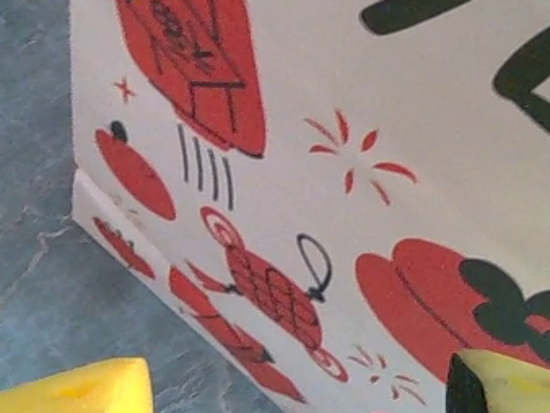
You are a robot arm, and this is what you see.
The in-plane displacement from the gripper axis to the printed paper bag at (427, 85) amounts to 2.0 cm right and 3.8 cm up.
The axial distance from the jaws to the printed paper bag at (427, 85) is 2.5 cm.
